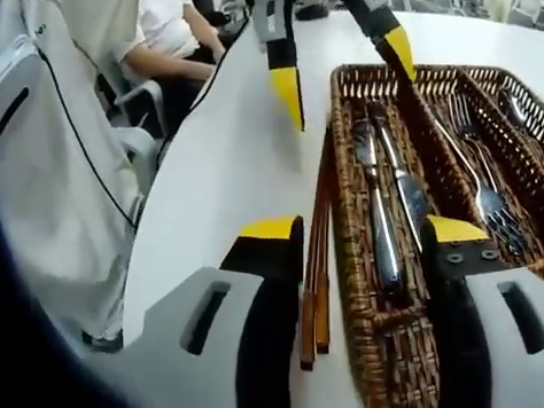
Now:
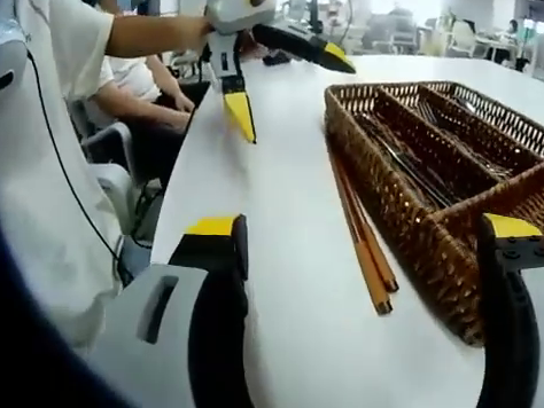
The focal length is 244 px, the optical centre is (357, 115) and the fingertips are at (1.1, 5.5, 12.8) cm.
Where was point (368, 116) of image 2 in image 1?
[387, 104]
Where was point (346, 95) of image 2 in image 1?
[361, 77]
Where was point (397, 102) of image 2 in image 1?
[420, 98]
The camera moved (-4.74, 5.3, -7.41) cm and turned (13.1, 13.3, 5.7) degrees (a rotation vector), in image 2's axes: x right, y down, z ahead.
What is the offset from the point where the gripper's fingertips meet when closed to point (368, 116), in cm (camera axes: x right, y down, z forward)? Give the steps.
Match in image 1: (387, 104)
Lens distortion: small
With the camera's turn undone = (387, 104) rotated by (-13.1, -13.3, -5.7) degrees = (332, 160)
Parallax in y = 160 - 116 = 44 px
Pixels from centre = 160 - 115 = 45 px
Depth = (focal length * move down - pixels from centre * move ahead) / parallax = (244 * 5.3 - 45 * (-7.41)) / 44 = (1293.2 - (-333.45)) / 44 = 1626.65 / 44 = 37.0 cm
Right of the camera ≈ 1.8 cm
Down from the camera ≈ 0.2 cm
From the fingertips = (right, down, depth) - fingertips = (1.8, 0.2, 37.0) - (1.1, 5.5, 12.8) = (0.7, -5.3, 24.2) cm
If I closed now, would that point be between the fingertips? no
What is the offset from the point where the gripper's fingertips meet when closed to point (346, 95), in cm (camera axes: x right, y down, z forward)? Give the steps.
Match in image 1: (361, 77)
Lens distortion: small
With the camera's turn undone = (361, 77) rotated by (-13.1, -13.3, -5.7) degrees = (303, 136)
Parallax in x = 303 - 346 = -43 px
Pixels from centre = 303 - 357 = -54 px
Depth = (focal length * move right - pixels from centre * move ahead) / parallax = (244 * (-4.74) - (-54) * (-7.41)) / (-43) = (-1156.56 - 400.14) / (-43) = -1556.7 / (-43) = 36.2 cm
Right of the camera = (x - centre x) * depth / focal length = (346 - 357) * 36.2 / 244 = -1.6 cm
Down from the camera = (y - centre y) * depth / focal length = (95 - 115) * 36.2 / 244 = -3.0 cm
From the fingertips = (right, down, depth) - fingertips = (-1.6, -3.0, 36.2) - (1.1, 5.5, 12.8) = (-2.7, -8.5, 23.4) cm
If I closed now, would that point be between the fingertips? no
